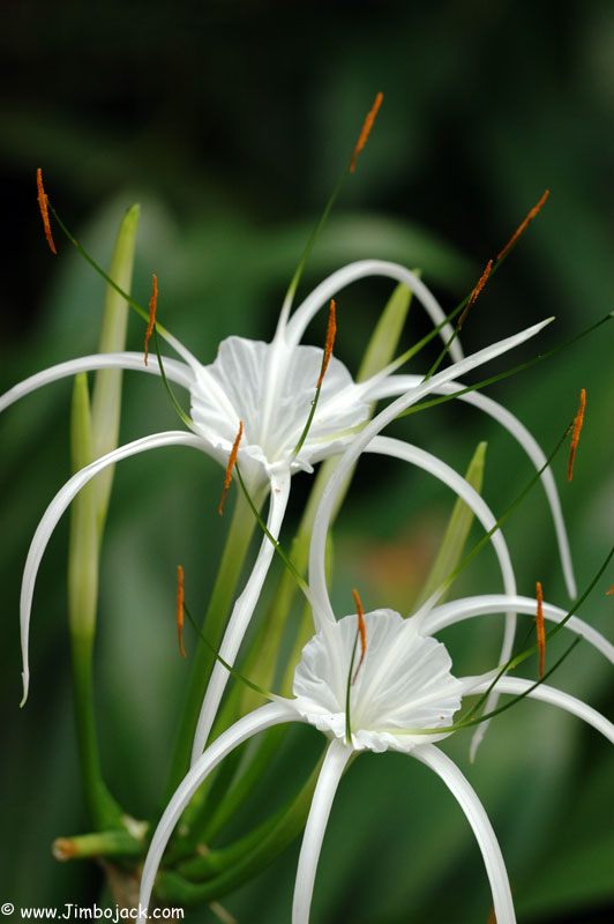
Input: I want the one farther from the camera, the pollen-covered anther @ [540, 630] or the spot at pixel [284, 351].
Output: The spot at pixel [284, 351].
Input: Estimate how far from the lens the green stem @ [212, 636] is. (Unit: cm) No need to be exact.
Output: 33cm.
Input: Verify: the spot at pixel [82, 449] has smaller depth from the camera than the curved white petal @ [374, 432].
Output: No.
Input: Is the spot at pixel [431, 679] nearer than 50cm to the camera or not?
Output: Yes.
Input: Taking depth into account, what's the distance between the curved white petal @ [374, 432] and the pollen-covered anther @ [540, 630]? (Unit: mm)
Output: 51mm.
